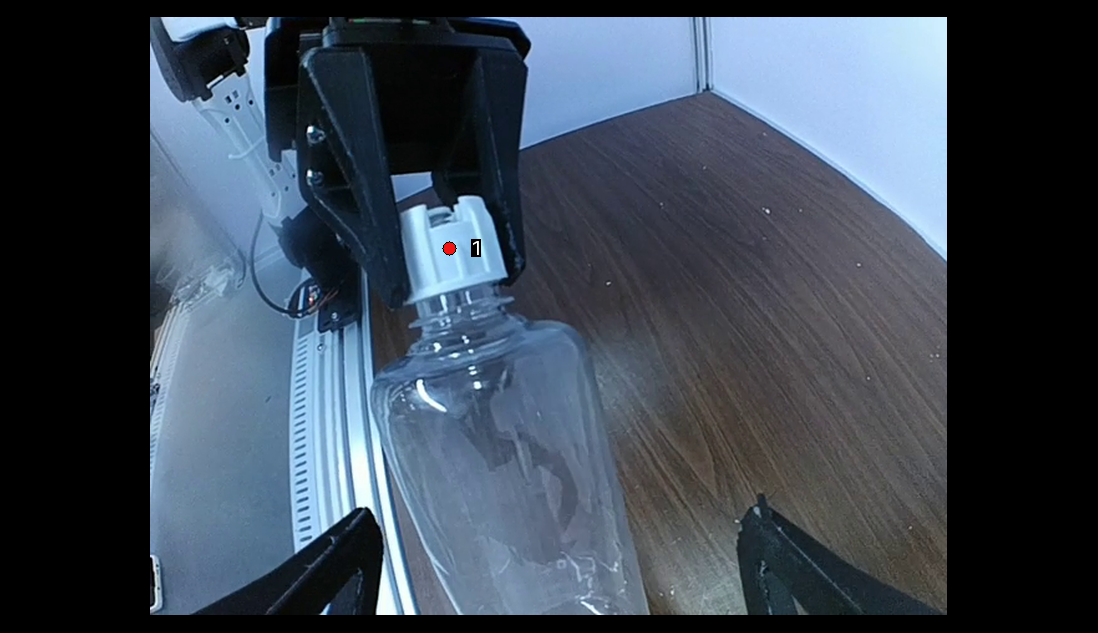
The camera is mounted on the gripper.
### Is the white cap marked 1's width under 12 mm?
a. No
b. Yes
a. No

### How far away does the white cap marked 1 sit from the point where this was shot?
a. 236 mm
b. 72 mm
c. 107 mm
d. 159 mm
c. 107 mm

